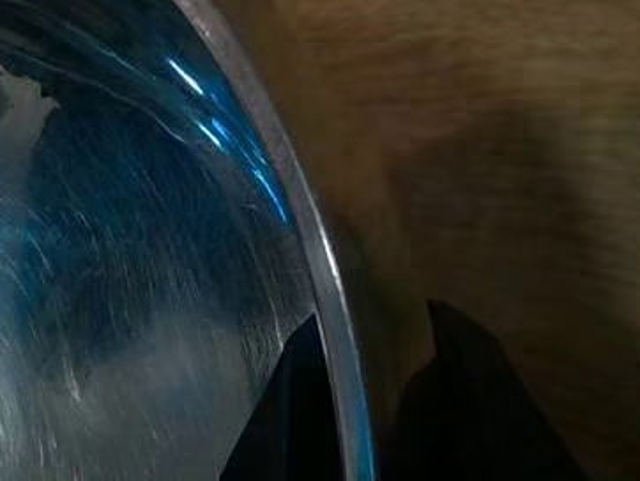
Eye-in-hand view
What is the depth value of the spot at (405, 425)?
Approx. 74 millimeters.
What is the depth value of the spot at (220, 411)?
Approx. 116 millimeters.
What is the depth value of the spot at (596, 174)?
Approx. 127 millimeters.
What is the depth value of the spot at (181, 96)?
Approx. 111 millimeters.
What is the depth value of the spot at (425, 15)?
Approx. 162 millimeters.
